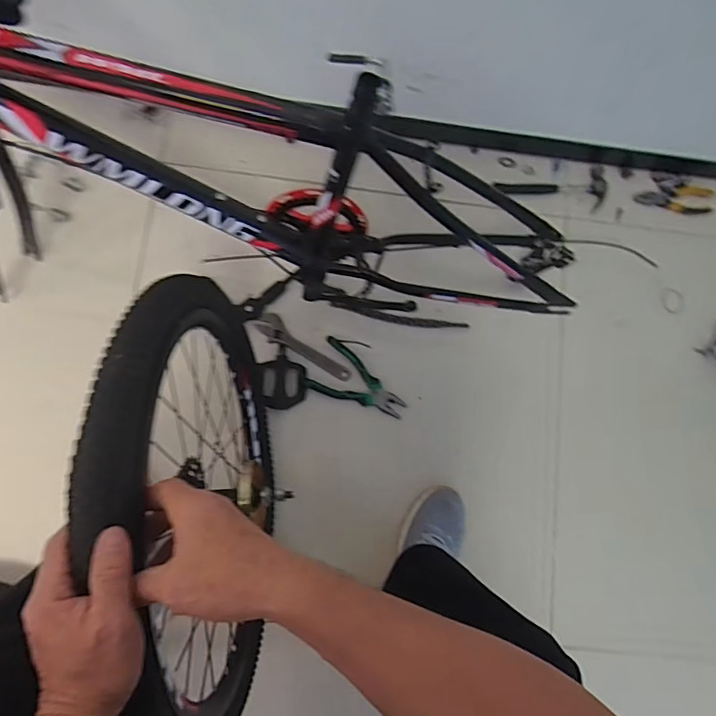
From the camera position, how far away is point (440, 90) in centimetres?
87.1

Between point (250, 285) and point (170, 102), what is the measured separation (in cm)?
38.5

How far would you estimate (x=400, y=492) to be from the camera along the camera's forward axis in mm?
847

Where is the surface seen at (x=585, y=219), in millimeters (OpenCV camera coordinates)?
(432, -262, 976)

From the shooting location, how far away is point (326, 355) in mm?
893

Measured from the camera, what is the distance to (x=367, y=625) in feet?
0.996

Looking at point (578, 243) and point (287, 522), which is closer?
point (287, 522)

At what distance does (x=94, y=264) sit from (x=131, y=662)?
0.761 m

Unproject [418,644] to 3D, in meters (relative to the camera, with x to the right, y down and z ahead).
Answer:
(0.036, 0.173, 0.296)

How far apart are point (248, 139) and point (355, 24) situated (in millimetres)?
277

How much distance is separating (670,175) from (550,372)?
0.449 meters

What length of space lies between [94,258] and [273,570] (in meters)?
0.797

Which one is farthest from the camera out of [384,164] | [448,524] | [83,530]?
[448,524]

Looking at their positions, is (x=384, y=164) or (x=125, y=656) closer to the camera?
(x=125, y=656)

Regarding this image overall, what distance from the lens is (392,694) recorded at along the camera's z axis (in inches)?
12.03

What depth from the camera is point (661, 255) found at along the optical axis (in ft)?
3.006

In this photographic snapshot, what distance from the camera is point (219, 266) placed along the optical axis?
91.5 cm

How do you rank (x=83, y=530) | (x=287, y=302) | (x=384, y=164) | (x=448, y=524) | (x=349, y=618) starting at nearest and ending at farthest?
(x=349, y=618) → (x=83, y=530) → (x=384, y=164) → (x=448, y=524) → (x=287, y=302)

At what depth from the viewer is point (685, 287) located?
900 mm

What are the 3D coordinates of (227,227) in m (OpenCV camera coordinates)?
(-0.178, -0.176, 0.695)

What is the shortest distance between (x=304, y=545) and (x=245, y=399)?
0.265 m

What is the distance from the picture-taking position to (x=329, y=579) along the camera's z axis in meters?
0.321

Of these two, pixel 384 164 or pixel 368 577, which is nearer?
pixel 384 164
